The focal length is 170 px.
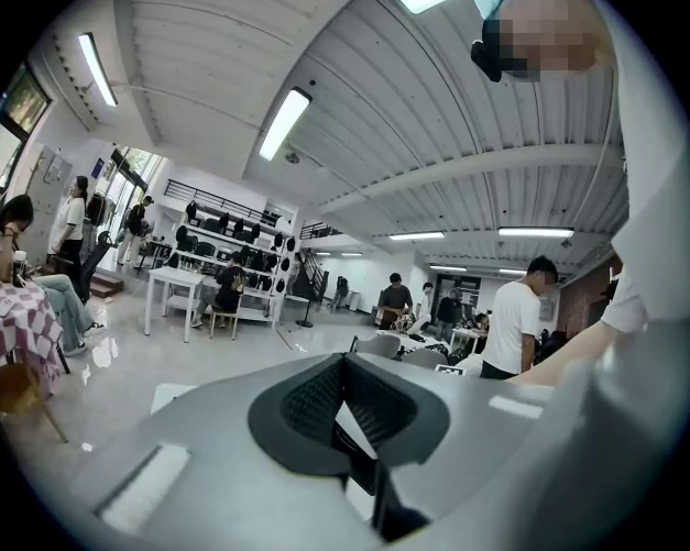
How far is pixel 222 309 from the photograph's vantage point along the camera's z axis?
2.04 meters

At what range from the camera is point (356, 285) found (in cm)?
554.3

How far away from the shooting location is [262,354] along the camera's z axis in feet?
6.50

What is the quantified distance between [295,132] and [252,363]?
2946mm

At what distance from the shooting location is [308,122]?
1524 mm

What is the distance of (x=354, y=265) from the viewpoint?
557.4 centimetres

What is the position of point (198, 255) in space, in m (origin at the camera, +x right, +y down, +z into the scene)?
(-2.338, -0.311, 2.138)

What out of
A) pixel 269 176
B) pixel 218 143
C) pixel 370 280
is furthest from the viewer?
pixel 370 280

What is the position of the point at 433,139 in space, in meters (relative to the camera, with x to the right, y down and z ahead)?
(0.976, -1.511, 1.395)

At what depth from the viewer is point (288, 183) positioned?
299.6 centimetres

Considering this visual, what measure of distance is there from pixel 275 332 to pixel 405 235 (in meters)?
3.20

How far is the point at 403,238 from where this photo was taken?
3.33 metres

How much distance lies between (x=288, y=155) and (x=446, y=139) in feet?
6.02

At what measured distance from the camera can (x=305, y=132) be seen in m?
1.69

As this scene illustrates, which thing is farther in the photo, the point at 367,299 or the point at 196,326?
the point at 367,299

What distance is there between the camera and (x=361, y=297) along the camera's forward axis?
17.492 ft

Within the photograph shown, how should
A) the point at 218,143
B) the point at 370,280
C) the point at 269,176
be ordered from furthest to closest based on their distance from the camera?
the point at 370,280 → the point at 269,176 → the point at 218,143

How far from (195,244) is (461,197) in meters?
4.32

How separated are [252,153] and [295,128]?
1033 mm

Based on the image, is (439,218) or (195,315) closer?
(195,315)

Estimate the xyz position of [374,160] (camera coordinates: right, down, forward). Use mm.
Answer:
(410, -1594, 1993)

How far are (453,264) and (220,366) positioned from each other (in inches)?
220.95
